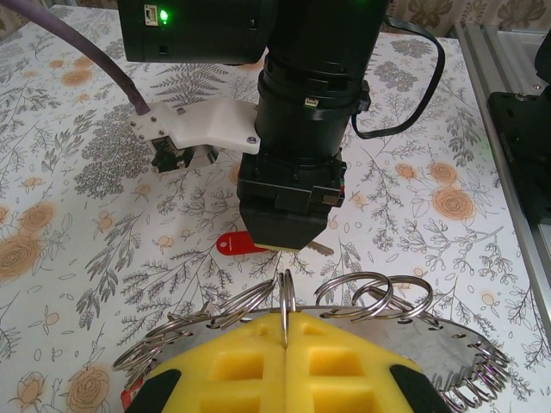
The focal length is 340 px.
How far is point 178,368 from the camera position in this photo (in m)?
0.064

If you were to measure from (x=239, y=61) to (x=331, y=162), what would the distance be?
0.080 m

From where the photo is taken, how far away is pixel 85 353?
0.237 m

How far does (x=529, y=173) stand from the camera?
0.334 m

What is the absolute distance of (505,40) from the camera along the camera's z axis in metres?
0.518

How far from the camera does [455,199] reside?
0.325 meters

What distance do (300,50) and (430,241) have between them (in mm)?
216

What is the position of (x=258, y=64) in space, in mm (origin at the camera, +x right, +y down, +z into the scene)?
(-28, -202, 475)

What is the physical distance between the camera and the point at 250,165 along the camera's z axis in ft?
0.630

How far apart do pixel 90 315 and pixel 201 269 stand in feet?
0.292

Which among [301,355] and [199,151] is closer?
[301,355]

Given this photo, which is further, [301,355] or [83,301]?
[83,301]

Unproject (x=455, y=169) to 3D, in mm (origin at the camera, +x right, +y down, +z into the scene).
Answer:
(185, -39, 349)

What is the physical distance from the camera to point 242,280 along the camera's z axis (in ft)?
0.895

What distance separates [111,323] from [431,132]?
37.6 cm

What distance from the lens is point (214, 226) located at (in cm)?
30.5

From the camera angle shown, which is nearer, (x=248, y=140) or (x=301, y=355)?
(x=301, y=355)
